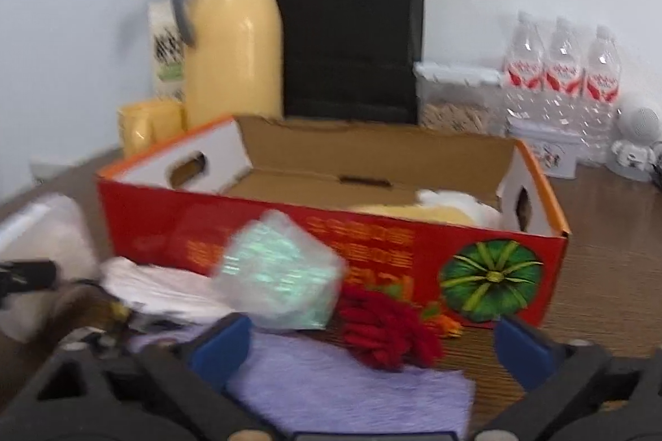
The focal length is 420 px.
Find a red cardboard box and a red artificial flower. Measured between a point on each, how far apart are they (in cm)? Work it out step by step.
Red cardboard box: pixel (175, 202), depth ≈ 25.3 cm
Red artificial flower: pixel (385, 332), depth ≈ 19.2 cm
Gap in the image plane ≈ 15.0 cm
Depth gap = 25.3 - 19.2 = 6.1 cm
Distance = sqrt(gap in the image plane^2 + depth gap^2) = sqrt(15.0^2 + 6.1^2) = 16.2 cm
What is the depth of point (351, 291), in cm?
20.5
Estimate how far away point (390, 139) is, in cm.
44.2
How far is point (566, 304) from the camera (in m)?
0.278
